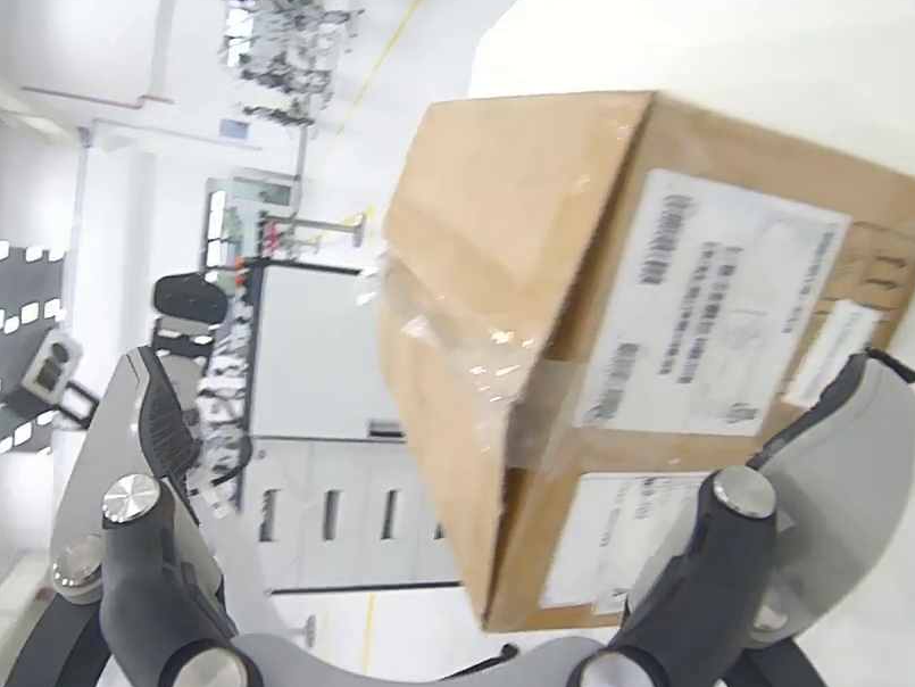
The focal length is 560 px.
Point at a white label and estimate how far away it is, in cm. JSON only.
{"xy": [721, 272], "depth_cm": 21.7}
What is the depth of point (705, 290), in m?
0.217
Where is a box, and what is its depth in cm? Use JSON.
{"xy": [620, 289], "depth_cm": 20.7}
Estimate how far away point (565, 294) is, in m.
0.206
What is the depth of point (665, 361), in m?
0.224
